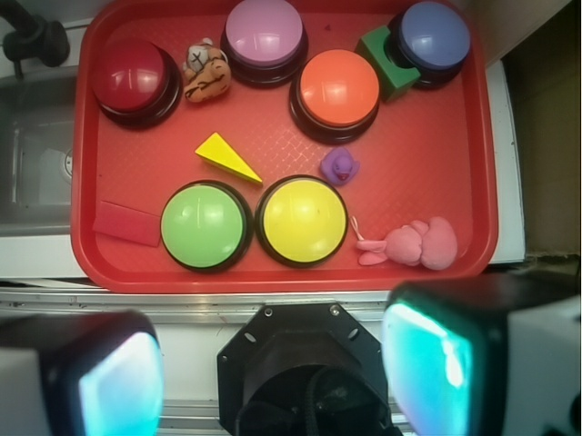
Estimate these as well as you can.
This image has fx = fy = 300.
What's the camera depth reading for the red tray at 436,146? 297 millimetres
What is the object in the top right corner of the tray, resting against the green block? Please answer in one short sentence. It is a round push button with a blue cap and a black base.
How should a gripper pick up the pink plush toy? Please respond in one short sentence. It should grasp the soft body gently from above.
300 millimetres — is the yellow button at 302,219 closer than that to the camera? Yes
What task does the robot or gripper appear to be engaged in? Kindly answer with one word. Manipulation
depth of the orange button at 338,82 262 millimetres
